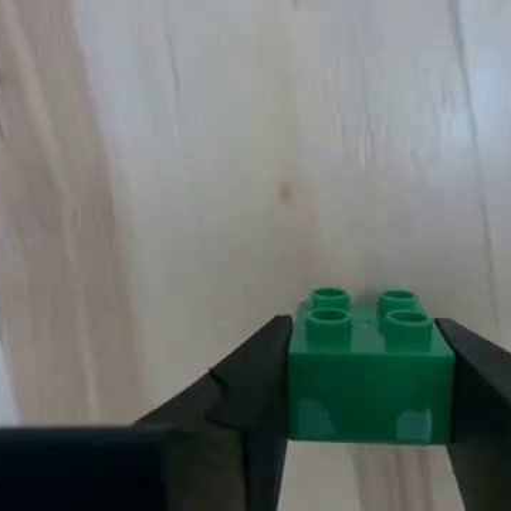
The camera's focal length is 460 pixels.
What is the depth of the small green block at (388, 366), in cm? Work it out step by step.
Physical size ~ 3.1 cm
Opposite edges: (289, 363), (454, 369)
Apparent size = sqrt((454 - 289)**2 + (369 - 363)**2) = 165 px
Distance = focal length * physical size / apparent size = 460 * 3.1 / 165 = 8.6 cm
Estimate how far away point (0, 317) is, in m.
0.126
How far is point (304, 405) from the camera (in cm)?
8.7
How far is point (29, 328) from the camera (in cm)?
12.6
